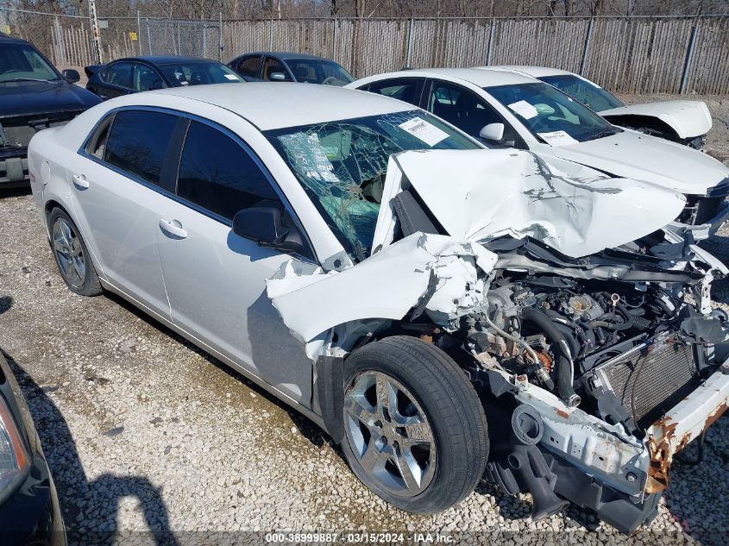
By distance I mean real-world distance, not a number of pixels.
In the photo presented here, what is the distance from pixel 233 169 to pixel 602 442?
225 cm

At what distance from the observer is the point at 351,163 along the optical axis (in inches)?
131

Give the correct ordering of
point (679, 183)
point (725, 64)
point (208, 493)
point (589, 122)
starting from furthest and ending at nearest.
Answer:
point (725, 64)
point (589, 122)
point (679, 183)
point (208, 493)

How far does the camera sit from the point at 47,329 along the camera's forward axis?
4410mm

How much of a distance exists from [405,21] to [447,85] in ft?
42.3

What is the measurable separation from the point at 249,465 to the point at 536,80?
5.35 m

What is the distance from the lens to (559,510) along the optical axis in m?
2.55

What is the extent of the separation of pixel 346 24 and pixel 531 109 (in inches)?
569

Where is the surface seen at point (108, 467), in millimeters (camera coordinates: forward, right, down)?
(3170, -1335, 1011)

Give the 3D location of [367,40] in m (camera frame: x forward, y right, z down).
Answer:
(18.86, 0.11, -7.19)

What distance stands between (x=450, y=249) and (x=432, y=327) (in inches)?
17.0

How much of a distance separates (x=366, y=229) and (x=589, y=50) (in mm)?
15166

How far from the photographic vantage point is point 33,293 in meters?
4.93

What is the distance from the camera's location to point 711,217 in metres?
5.58

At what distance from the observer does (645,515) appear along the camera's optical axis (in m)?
2.32

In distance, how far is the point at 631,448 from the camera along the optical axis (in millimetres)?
2229

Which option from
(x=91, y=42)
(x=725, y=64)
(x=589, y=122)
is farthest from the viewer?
(x=91, y=42)

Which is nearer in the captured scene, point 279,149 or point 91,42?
point 279,149

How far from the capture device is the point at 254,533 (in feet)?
9.25

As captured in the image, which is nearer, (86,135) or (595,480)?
(595,480)

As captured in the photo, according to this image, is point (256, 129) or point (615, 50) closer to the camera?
point (256, 129)

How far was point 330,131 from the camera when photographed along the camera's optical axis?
3.41 meters

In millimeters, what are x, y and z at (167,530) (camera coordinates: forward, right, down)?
(2822, -913, 1193)
